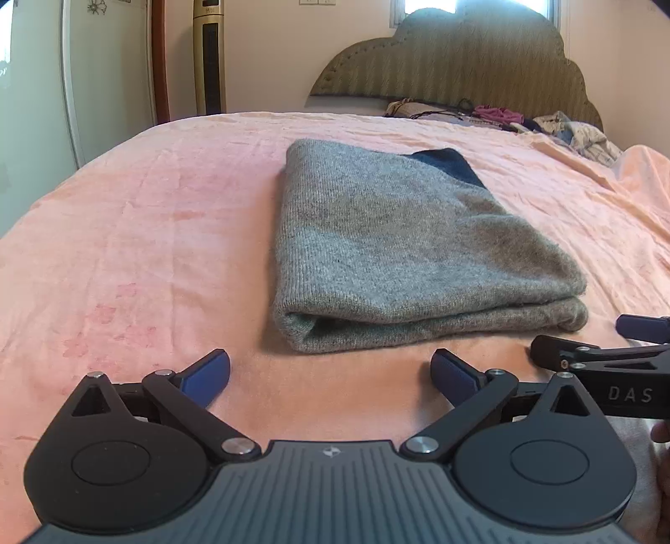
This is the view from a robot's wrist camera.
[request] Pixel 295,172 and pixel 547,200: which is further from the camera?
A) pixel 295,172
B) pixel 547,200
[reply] B
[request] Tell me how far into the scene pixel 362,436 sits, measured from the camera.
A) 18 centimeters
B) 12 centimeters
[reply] B
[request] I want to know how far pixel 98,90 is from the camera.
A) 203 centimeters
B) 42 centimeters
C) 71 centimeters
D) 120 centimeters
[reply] C
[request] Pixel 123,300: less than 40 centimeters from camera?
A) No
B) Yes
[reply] B
